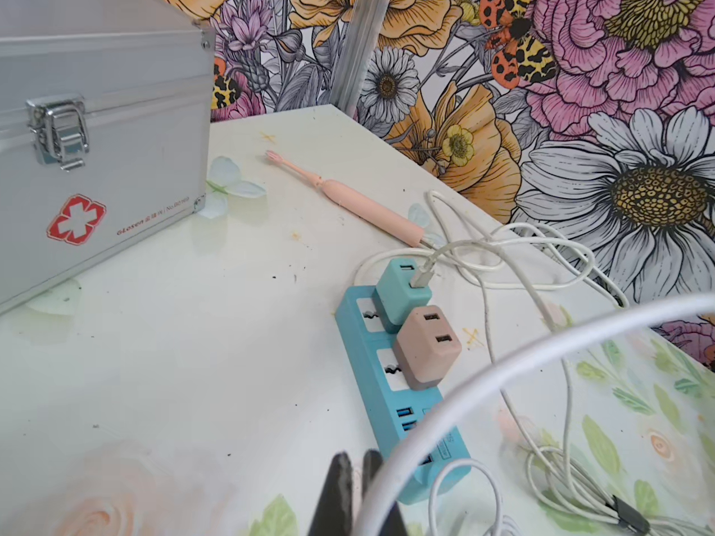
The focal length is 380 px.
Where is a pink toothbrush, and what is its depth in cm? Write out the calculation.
Pixel: (347, 196)
Endpoints: (268, 152), (421, 239)
Apparent size = sqrt((421 - 268)^2 + (239 - 152)^2) = 176 px
Real size: about 22.4 cm
Depth = focal length * real size / apparent size = 380 * 22.4 / 176 = 48.4 cm
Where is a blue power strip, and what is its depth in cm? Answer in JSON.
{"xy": [396, 405], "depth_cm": 27.5}
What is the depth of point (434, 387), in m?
0.29
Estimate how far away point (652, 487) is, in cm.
33.9
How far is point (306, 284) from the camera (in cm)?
37.1
